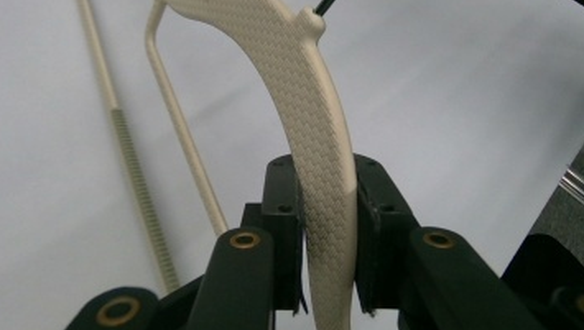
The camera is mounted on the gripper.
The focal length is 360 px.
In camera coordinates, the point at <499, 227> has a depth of 21 centimeters.
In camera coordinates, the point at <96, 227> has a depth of 17 centimeters.
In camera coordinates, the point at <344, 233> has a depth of 8 centimeters.
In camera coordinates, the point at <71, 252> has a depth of 16 centimeters.
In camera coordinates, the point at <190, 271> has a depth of 17 centimeters.
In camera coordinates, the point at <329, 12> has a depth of 28 centimeters.
